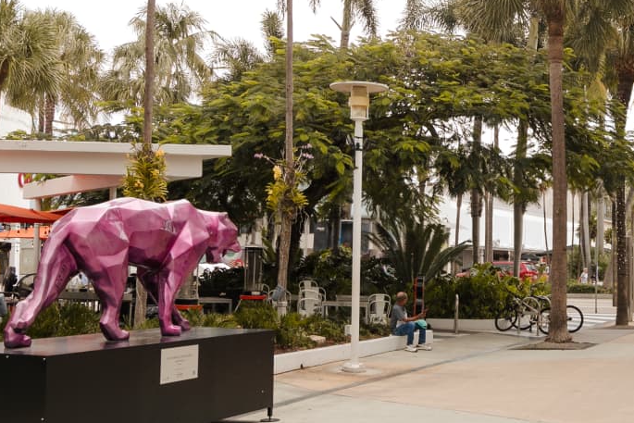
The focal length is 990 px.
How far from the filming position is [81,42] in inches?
1542

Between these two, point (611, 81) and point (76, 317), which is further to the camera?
point (611, 81)

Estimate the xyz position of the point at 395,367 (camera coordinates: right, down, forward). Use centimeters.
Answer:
(125, 245, 1565)

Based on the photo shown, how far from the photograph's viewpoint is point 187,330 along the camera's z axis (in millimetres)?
9930

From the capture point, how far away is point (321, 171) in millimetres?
20291

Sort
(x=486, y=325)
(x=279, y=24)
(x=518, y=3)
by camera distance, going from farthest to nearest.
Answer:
(x=279, y=24) → (x=486, y=325) → (x=518, y=3)

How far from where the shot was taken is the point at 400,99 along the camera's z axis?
21104 millimetres

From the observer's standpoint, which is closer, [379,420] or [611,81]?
[379,420]

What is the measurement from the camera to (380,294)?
20.3 metres

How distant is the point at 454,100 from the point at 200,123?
231 inches

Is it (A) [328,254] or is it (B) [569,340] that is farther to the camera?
(A) [328,254]

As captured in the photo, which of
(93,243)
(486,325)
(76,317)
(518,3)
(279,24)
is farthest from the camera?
(279,24)

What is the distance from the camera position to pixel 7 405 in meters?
7.75

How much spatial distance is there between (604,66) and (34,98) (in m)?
16.5

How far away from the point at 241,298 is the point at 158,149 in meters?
6.24

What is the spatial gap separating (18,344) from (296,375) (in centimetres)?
659

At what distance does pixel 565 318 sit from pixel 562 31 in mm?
5596

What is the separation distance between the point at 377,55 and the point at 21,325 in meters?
15.1

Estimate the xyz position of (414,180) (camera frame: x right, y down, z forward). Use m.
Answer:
(2.37, -0.77, 23.95)

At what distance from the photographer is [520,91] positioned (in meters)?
21.2

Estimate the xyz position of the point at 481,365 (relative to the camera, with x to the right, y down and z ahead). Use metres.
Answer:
(2.68, 2.49, 15.96)

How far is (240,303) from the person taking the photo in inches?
799

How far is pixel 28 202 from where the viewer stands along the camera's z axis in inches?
1874
